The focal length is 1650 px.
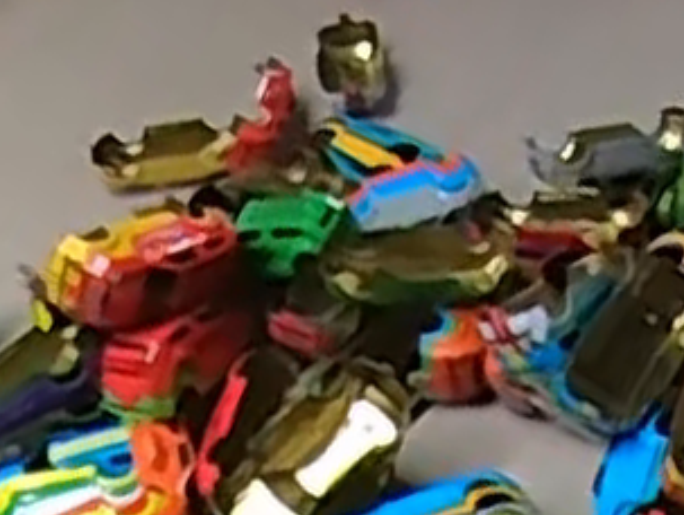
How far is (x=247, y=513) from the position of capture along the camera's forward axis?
510 mm

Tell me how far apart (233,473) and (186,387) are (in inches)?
2.04

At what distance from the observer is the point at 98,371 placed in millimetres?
548

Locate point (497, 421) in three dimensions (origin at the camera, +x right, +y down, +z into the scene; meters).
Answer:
(0.051, 0.054, 0.545)

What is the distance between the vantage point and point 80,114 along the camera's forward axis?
845mm

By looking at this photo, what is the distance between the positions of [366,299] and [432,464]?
60mm

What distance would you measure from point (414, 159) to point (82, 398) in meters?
0.161

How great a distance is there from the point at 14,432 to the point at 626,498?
20.4 centimetres

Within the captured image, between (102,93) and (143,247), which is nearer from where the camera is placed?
(143,247)

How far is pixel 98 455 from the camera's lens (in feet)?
1.750

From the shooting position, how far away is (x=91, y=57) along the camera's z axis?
85.8 centimetres

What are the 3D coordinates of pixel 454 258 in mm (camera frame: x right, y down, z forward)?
(38, 0, 563)

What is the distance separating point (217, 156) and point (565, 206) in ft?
0.523

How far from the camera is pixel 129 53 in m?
0.852

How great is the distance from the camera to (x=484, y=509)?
0.483 meters

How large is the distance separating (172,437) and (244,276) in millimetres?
62

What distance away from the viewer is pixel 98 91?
846 millimetres

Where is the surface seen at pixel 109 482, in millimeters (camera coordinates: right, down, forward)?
(-71, 69, 518)

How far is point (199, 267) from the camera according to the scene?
549 mm
